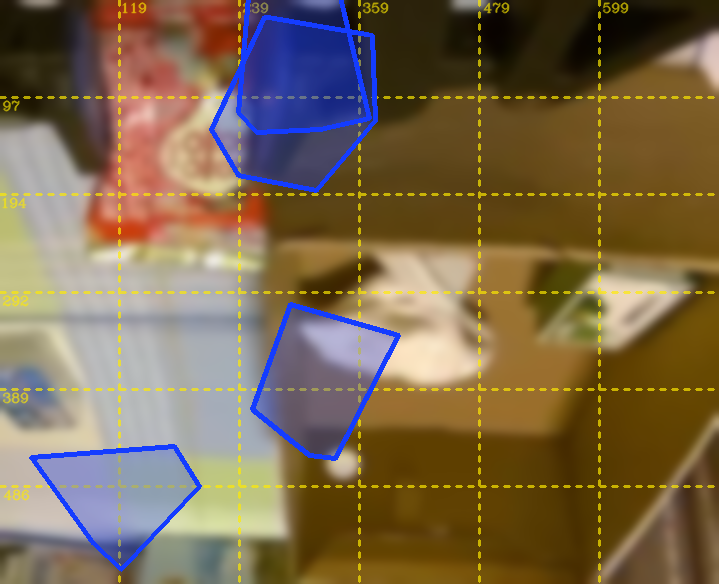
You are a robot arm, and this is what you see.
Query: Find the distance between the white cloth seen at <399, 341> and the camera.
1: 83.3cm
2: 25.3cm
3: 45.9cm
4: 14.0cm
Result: 3: 45.9cm
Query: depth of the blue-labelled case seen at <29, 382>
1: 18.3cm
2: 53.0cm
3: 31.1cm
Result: 2: 53.0cm
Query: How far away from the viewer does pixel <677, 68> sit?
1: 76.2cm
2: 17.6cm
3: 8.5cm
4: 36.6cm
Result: 4: 36.6cm
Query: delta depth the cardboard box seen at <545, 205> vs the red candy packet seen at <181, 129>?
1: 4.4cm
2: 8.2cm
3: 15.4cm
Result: 3: 15.4cm
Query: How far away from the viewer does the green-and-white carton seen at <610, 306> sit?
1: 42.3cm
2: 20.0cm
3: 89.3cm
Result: 1: 42.3cm
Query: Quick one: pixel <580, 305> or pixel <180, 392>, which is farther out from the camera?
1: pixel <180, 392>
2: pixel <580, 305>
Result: 1: pixel <180, 392>
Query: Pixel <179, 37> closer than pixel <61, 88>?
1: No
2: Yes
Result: 1: No
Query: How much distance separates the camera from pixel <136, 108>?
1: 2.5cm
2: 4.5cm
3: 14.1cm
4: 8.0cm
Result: 3: 14.1cm
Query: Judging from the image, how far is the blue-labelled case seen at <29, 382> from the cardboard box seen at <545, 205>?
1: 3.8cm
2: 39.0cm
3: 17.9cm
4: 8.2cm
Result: 2: 39.0cm
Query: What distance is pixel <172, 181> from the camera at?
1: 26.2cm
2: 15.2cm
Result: 2: 15.2cm
